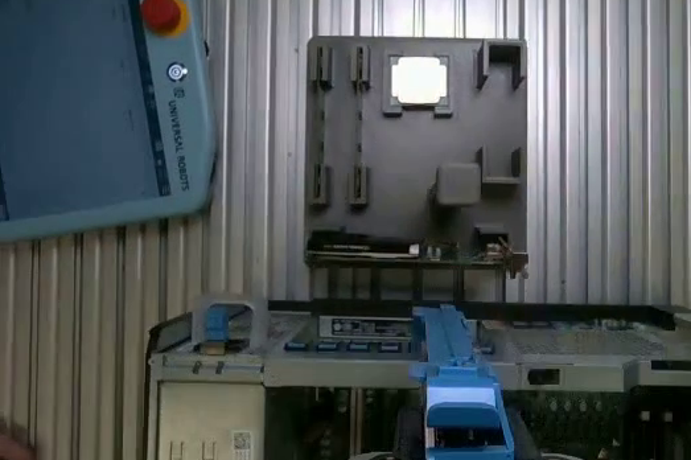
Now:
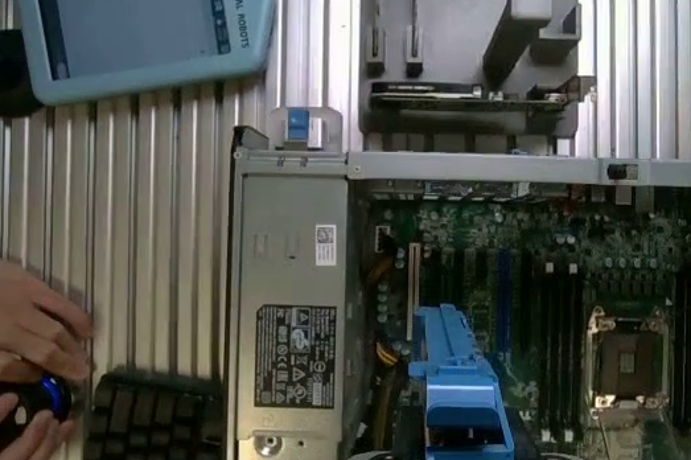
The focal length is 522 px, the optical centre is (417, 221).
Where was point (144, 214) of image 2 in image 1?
[88, 349]
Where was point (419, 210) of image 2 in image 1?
hidden
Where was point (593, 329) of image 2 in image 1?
out of view
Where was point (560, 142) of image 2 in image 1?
[509, 277]
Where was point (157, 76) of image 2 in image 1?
[97, 218]
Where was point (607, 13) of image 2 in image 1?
[557, 144]
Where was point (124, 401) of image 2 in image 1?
out of view
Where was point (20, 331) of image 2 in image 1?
out of view
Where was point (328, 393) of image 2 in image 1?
out of view
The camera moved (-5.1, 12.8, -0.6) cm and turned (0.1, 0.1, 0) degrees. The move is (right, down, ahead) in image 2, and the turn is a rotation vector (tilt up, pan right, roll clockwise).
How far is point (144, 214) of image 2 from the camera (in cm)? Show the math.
Match in image 1: (88, 349)
Lens distortion: small
With the camera's turn undone = (88, 349) rotated by (-0.1, -0.1, 0) degrees = (87, 350)
Parallax in y = 350 - 214 = 136 px
Pixels from centre = 350 - 221 = 129 px
Depth = (focal length · move down - pixels from centre · move ahead) / parallax = (522 · 12.8 - 129 · (-0.6)) / 136 = (6681.6 - (-77.4)) / 136 = 6759 / 136 = 49.7 cm
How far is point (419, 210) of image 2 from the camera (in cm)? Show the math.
Match in image 1: hidden, so can't triangulate
Depth by eye ≈ 47.4 cm
